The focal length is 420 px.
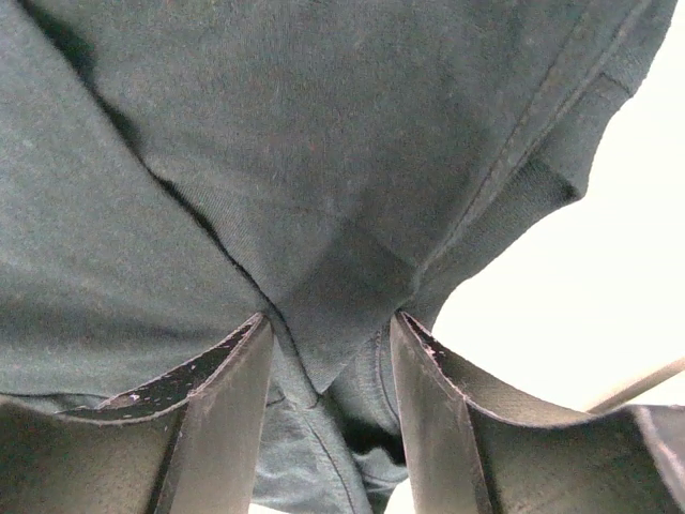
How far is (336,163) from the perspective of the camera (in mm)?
106

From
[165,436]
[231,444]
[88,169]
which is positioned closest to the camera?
[165,436]

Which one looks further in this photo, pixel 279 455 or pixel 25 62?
pixel 279 455

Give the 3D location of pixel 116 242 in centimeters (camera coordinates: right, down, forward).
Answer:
(-6.6, -0.5, 12.2)

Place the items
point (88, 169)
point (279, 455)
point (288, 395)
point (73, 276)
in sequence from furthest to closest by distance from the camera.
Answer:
1. point (279, 455)
2. point (288, 395)
3. point (73, 276)
4. point (88, 169)

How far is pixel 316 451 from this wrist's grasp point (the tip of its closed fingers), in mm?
77

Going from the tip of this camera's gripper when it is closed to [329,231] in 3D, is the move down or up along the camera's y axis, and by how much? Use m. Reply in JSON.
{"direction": "up", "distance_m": 0.028}

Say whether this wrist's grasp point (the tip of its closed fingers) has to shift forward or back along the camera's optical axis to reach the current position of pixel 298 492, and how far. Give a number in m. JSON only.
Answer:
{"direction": "forward", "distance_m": 0.056}

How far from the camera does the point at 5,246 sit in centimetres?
12.4

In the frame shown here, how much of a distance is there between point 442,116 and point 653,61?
0.048 metres

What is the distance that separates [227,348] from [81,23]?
0.258 ft

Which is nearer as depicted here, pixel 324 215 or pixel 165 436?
pixel 165 436

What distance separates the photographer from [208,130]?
0.100 m

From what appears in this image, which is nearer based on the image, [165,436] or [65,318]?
[165,436]

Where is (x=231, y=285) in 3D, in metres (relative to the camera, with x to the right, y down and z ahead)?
(-0.035, 0.008, 0.133)

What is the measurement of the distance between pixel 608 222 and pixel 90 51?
0.140 metres

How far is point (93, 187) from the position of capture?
11.1 cm

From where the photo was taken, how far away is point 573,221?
0.120 m

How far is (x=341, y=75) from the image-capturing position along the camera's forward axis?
9.3cm

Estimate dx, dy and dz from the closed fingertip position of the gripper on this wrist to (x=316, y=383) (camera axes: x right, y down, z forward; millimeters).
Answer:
(-6, 27, 11)

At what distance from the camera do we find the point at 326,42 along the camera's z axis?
0.089 metres

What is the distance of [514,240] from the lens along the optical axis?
0.120m

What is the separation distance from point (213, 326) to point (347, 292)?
49 mm

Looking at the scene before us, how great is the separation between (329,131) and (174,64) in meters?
0.037

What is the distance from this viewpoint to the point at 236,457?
0.297 ft

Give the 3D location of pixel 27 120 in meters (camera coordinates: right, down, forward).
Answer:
(-0.076, -0.034, 0.099)
